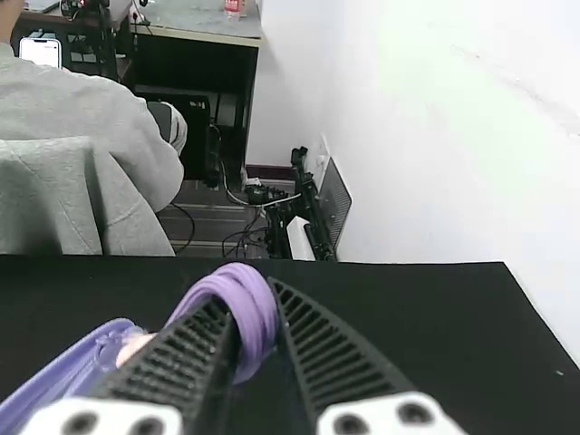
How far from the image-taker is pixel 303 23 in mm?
1603

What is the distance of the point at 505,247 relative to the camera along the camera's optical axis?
0.633 metres

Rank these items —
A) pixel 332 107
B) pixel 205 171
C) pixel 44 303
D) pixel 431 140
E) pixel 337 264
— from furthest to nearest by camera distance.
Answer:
pixel 205 171
pixel 332 107
pixel 431 140
pixel 337 264
pixel 44 303

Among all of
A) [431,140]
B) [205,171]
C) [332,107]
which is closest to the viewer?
[431,140]

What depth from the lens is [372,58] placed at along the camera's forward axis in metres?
1.185

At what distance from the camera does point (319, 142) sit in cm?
171.3

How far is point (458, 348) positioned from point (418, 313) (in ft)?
0.197

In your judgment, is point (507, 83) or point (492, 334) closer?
point (492, 334)

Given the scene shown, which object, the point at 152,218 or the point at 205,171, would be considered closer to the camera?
the point at 152,218

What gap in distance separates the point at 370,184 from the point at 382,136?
0.473ft

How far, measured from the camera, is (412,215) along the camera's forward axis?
3.015 feet

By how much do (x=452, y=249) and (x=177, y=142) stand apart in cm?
78.1

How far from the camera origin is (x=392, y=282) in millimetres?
560

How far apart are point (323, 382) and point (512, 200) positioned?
631mm

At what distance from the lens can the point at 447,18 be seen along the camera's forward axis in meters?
0.814

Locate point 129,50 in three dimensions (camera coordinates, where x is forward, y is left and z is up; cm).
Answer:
(130.0, 48.8, 51.4)

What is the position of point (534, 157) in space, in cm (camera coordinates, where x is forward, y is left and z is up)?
(58.2, -35.5, 7.9)

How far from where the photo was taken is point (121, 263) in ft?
1.732

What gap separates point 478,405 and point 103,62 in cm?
112.3

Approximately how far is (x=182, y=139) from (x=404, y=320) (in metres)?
0.894

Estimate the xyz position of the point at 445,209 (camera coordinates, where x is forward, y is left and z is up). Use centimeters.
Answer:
(79.4, -31.3, 0.6)

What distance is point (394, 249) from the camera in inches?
39.38

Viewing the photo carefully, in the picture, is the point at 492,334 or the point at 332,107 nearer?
the point at 492,334
